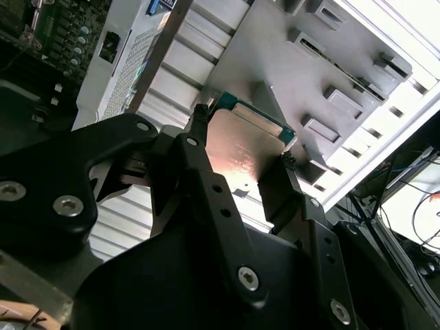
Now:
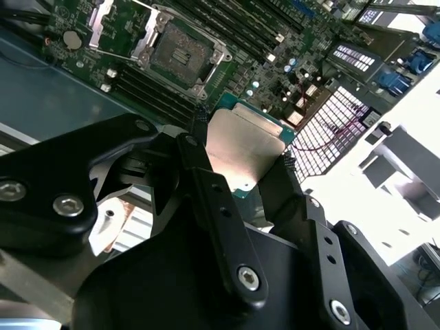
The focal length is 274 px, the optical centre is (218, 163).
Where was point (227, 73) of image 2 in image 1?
[55, 18]
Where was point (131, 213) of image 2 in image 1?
hidden
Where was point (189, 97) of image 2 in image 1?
[24, 47]
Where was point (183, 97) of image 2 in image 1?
[17, 46]
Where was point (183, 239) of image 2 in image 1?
on the gripper
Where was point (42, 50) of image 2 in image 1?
out of view
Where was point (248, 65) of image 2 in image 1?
[75, 9]
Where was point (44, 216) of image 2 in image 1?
on the gripper
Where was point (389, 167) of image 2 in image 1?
hidden
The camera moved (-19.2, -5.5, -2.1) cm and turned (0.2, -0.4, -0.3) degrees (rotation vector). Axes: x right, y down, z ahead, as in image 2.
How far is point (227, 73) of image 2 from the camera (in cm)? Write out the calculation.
Match in image 1: (55, 18)
Lens distortion: small
Without the rotation = (55, 18) rotated by (-0.2, 0.4, 0.3) degrees = (59, 19)
Shift in x = 59 - 227 = -168 px
Pixels from centre = 59 - 218 = -159 px
Depth = (focal length * move right - pixels from centre * move ahead) / shift = (274 * (-19.2) - (-159) * (-2.1)) / (-168) = (-5260.8 - 333.9) / (-168) = -5594.7 / (-168) = 33.3 cm
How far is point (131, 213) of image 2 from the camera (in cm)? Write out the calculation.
Match in image 1: hidden, so can't triangulate
Depth ~ 47.1 cm
